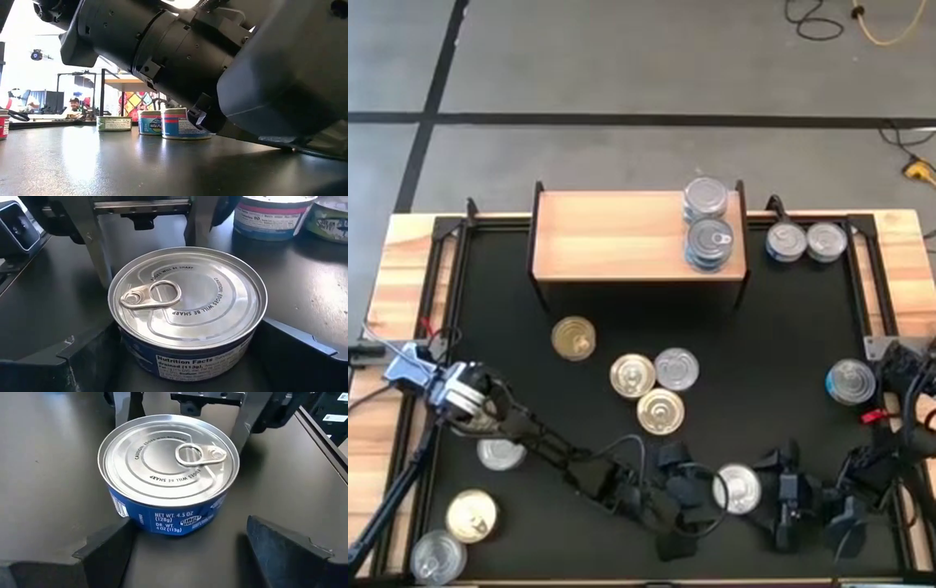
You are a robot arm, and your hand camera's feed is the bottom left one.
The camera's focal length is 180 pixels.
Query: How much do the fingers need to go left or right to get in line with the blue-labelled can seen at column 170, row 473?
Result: 0.013 m to the left or so.
